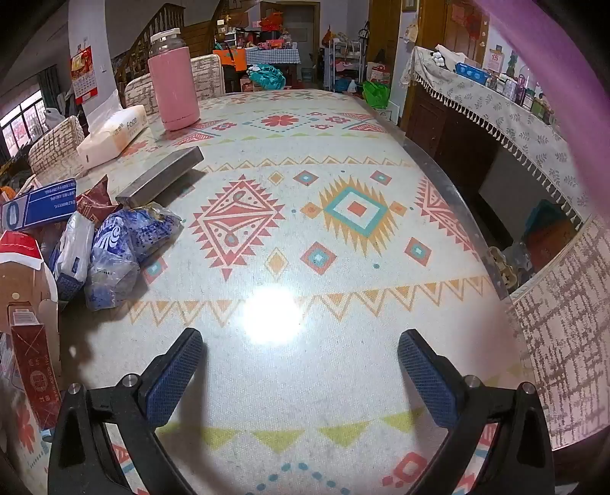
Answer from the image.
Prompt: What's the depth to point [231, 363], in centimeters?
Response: 10.8 cm

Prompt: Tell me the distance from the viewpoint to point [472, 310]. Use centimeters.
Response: 12.2 cm

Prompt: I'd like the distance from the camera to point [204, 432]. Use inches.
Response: 3.3 in

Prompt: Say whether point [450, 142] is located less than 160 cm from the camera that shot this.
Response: yes

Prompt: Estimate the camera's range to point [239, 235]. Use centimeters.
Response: 15.8 cm

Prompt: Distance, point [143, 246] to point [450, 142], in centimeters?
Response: 143.8 cm

